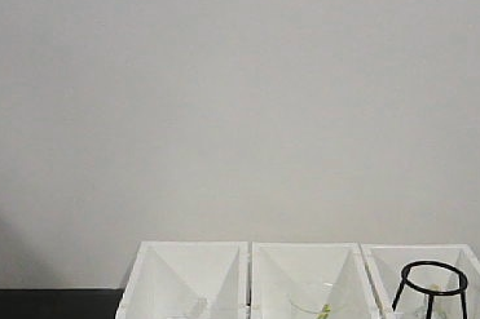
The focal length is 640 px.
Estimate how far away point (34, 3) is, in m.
0.85
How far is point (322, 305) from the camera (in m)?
0.93
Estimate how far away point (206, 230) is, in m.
0.97
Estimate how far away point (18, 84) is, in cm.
89.3
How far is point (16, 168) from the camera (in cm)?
93.7
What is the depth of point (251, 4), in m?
0.84
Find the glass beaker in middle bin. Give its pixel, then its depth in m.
(312, 308), 0.927 m
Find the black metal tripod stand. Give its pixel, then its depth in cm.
(405, 273), 90.6 cm
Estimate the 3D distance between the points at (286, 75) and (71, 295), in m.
0.48
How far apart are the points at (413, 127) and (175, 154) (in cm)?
34.3
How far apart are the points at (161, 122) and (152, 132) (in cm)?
2.0
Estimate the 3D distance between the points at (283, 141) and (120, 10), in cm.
28.3
